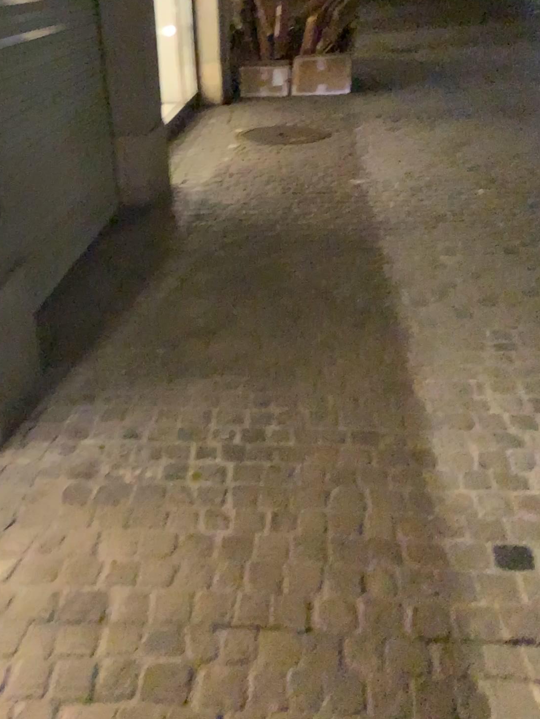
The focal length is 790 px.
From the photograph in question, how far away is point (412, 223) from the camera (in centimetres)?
434

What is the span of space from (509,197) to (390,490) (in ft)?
9.95

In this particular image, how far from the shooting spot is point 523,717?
1.58 m

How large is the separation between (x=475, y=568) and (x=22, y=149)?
235 cm

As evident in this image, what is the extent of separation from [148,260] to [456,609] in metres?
2.50

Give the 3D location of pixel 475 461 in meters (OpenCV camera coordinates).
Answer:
(0.60, 0.30, 2.35)

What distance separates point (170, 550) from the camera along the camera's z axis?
1993mm

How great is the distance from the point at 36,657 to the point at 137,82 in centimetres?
344

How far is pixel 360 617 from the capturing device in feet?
5.92

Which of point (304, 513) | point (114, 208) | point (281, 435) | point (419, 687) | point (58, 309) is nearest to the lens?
point (419, 687)

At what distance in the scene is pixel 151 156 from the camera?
15.1ft

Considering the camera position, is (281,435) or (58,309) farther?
(58,309)

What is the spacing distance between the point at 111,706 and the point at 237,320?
1856 mm

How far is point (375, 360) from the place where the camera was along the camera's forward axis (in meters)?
2.91

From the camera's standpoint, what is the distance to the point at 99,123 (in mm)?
4257

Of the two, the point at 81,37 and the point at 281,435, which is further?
the point at 81,37

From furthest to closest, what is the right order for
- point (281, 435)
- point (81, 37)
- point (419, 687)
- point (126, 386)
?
1. point (81, 37)
2. point (126, 386)
3. point (281, 435)
4. point (419, 687)

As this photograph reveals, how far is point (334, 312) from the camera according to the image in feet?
10.8

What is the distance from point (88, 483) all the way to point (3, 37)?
5.79ft

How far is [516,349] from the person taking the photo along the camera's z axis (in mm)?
3014

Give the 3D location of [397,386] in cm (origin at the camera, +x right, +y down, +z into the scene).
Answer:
(44, 9, 275)

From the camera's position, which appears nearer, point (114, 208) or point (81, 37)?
point (81, 37)

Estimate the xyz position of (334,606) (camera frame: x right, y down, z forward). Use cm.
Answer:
(15, 56, 183)
